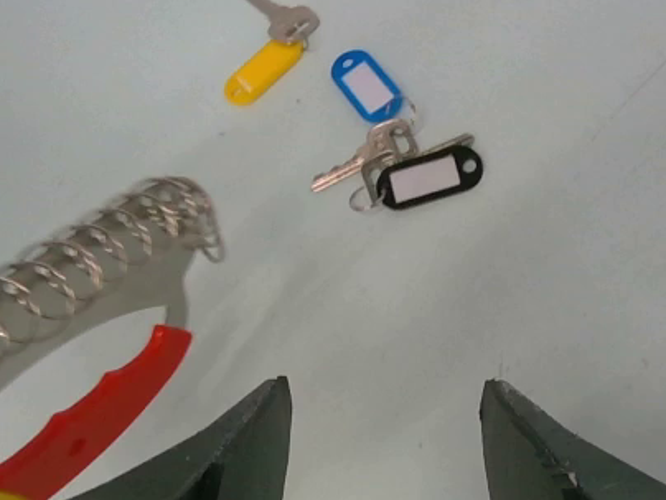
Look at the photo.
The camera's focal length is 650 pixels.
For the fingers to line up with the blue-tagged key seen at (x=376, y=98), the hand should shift 5 mm left.
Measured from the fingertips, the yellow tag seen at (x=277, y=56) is 245 mm away.
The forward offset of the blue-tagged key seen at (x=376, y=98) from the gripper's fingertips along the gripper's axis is 198 mm.
